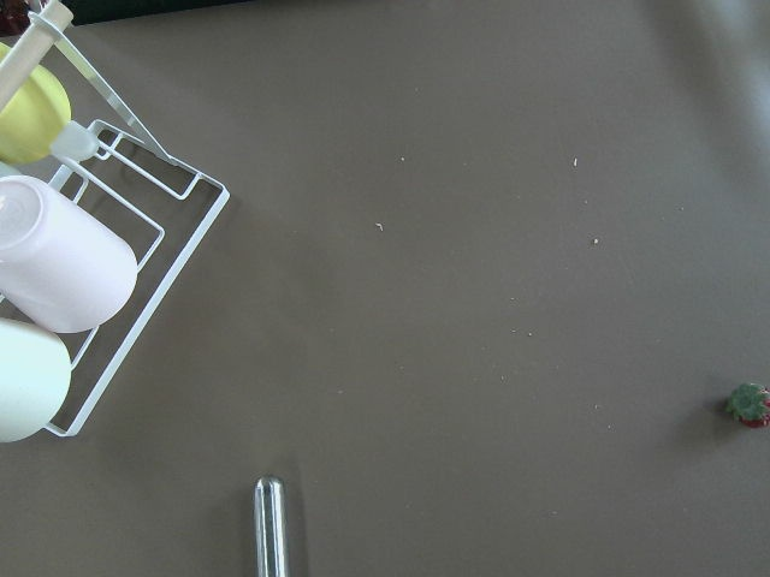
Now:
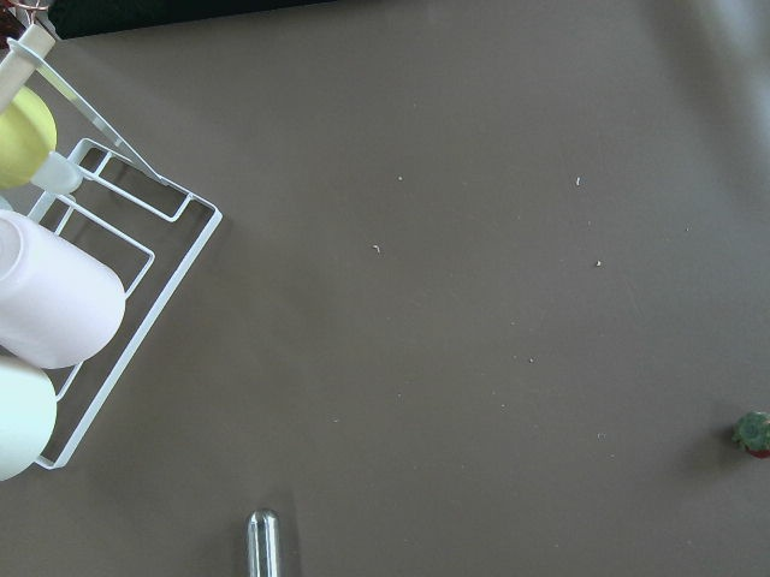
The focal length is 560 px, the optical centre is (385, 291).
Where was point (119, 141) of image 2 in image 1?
[132, 119]
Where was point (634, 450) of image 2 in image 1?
[630, 421]
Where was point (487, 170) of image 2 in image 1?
[488, 151]
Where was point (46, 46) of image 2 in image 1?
[65, 19]
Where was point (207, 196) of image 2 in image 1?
[215, 175]
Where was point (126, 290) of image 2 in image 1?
[138, 263]
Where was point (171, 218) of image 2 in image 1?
[180, 196]
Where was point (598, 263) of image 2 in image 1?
[595, 241]
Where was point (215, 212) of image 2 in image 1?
[223, 191]
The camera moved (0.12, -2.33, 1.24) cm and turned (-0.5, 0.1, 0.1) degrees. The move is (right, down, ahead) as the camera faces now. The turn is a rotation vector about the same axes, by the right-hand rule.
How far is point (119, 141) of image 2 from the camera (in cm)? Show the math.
In image 1: (132, 119)
Lens distortion: small
Corrected for the turn = (132, 119) rotated by (0.5, -0.1, -0.1) degrees = (130, 114)
Disparity in y = 114 - 141 = -27 px
Pixels from centre = 114 - 291 = -177 px
Depth = (focal length * move down - pixels from centre * move ahead) / disparity = (560 * (-2.33) - (-177) * 1.24) / (-27) = (-1304.8 - (-219.48)) / (-27) = -1085.32 / (-27) = 40.2 cm
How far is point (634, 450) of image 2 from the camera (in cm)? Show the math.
In image 1: (630, 421)
Lens distortion: small
Corrected for the turn = (630, 421) rotated by (0.5, -0.1, -0.1) degrees = (629, 415)
Disparity in y = 415 - 450 = -35 px
Pixels from centre = 415 - 291 = 124 px
Depth = (focal length * move down - pixels from centre * move ahead) / disparity = (560 * (-2.33) - 124 * 1.24) / (-35) = (-1304.8 - 153.76) / (-35) = -1458.56 / (-35) = 41.7 cm
